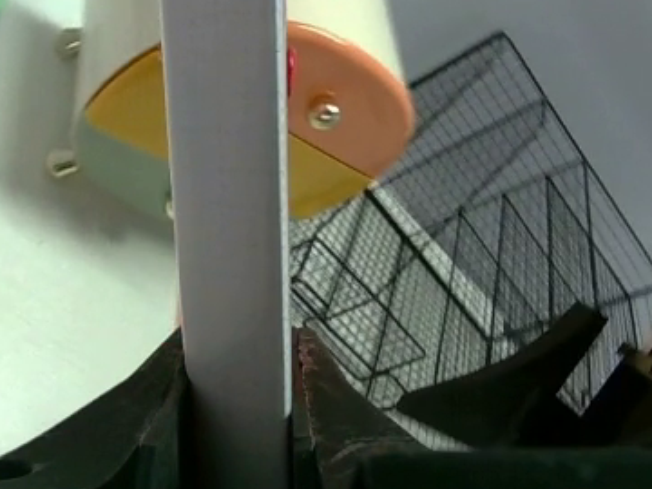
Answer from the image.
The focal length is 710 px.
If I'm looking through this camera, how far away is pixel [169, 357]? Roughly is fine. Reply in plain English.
From the lens, pixel [169, 357] is about 12 centimetres away.
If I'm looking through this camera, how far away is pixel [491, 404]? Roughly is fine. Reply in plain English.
From the lens, pixel [491, 404] is about 38 centimetres away.
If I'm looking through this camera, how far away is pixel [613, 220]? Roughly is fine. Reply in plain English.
From the lens, pixel [613, 220] is about 98 centimetres away.
